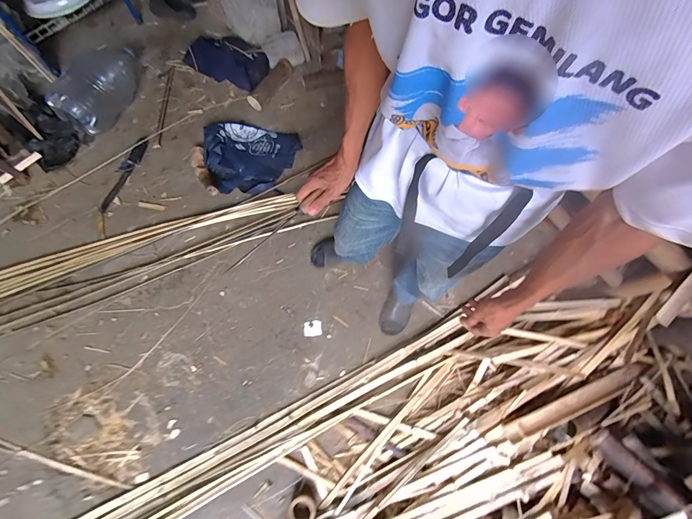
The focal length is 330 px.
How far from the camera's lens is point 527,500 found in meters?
1.048

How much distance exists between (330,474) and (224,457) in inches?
14.66

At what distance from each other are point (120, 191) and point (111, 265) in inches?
14.37

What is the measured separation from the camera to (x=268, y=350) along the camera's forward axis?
126.6cm

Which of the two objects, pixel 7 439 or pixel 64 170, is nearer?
pixel 7 439

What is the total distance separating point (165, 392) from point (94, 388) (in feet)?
0.857

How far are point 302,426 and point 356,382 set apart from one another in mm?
241

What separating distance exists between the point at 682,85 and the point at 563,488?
1.327 m

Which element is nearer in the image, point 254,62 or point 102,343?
point 102,343

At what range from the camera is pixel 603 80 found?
0.649ft

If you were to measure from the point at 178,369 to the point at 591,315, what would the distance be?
1.588 meters

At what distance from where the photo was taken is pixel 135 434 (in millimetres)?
1166

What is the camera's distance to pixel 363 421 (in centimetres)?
116.8

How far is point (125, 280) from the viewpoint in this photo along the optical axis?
1.341 m

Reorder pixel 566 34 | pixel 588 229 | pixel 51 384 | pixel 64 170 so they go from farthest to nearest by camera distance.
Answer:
pixel 64 170
pixel 51 384
pixel 588 229
pixel 566 34

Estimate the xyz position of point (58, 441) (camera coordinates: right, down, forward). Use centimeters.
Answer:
(-100.8, 64.0, 114.5)

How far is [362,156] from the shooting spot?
23.56 inches

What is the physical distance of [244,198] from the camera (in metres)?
1.460

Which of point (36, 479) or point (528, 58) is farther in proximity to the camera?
point (36, 479)

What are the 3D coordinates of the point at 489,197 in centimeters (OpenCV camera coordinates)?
(20.5, -8.9, 46.7)

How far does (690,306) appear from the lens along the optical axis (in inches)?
32.94

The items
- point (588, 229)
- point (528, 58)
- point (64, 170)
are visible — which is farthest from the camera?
point (64, 170)

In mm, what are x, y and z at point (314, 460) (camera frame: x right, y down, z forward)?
(-110, 699, 1139)
